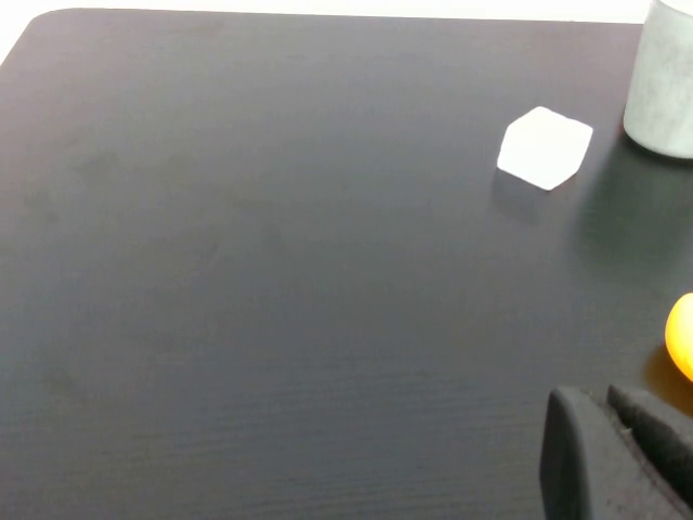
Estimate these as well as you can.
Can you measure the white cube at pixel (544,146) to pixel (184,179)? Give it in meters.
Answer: ~0.196 m
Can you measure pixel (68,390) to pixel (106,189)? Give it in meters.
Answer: ~0.135 m
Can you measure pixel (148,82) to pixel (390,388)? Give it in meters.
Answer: ~0.298 m
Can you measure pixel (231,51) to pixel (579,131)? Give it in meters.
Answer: ~0.266 m
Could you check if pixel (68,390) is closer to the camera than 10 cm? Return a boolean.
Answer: false
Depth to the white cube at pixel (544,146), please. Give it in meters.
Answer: ~0.361 m
